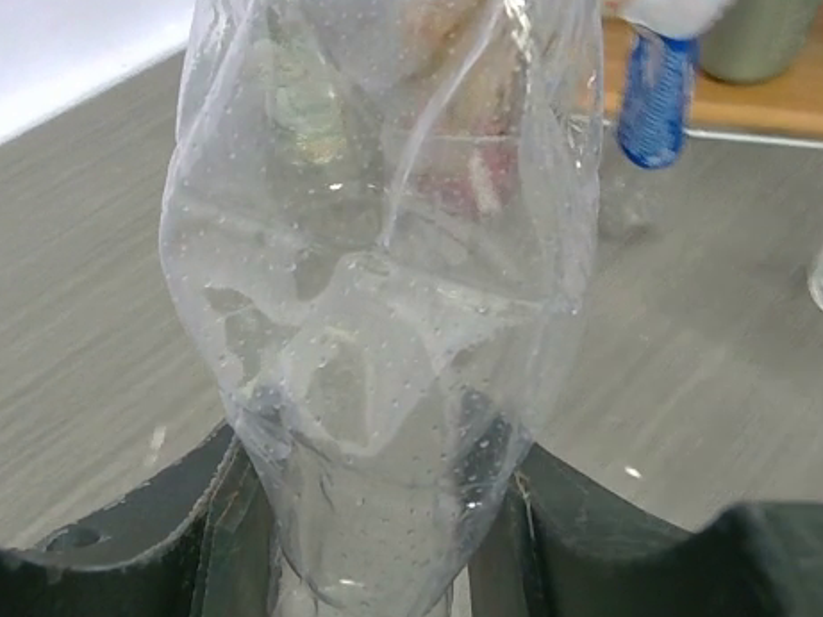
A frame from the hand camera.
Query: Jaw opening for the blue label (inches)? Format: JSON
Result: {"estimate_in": 1.3}
